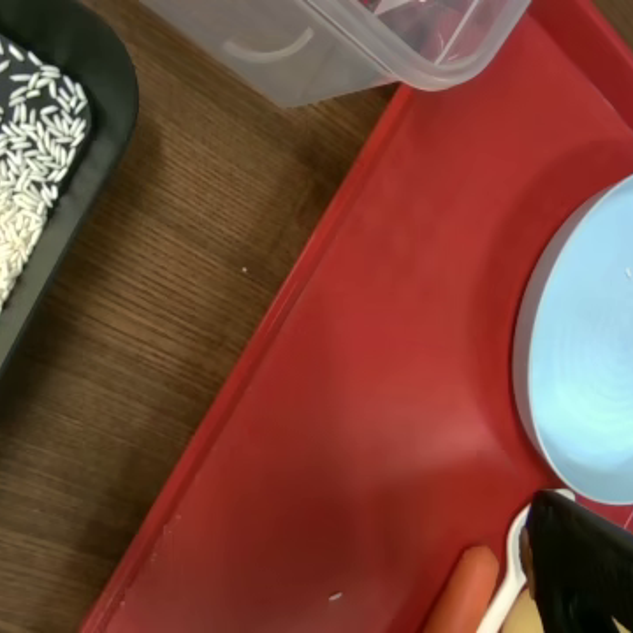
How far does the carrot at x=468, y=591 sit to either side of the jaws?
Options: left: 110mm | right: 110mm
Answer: right: 110mm
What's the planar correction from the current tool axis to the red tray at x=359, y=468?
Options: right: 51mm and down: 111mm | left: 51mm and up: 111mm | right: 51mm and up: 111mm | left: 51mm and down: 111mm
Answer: right: 51mm and down: 111mm
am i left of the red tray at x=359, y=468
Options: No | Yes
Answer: Yes
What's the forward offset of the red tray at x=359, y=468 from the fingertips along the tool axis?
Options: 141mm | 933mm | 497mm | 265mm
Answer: 141mm
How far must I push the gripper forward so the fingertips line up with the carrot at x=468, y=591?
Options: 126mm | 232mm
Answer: 126mm
